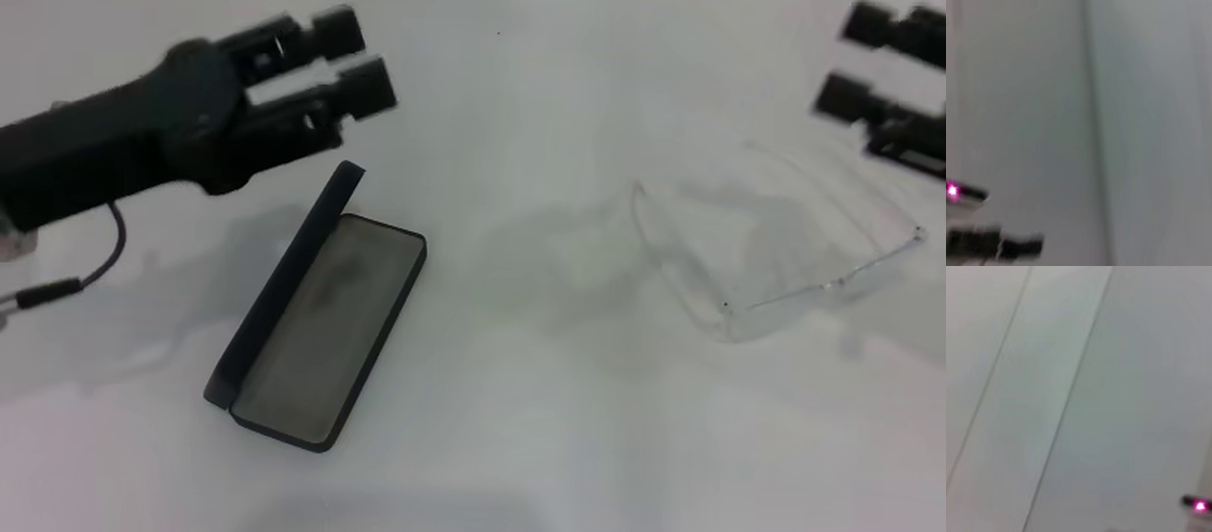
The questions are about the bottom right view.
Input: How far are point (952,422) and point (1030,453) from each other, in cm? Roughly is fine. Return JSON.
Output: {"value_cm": 32}
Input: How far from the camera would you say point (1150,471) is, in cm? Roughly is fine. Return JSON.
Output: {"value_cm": 89}
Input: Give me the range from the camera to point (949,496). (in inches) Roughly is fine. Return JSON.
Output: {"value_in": 23}
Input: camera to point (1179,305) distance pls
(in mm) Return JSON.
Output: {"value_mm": 1000}
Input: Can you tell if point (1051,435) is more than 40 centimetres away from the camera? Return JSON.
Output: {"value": true}
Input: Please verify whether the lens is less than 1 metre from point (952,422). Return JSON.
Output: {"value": true}
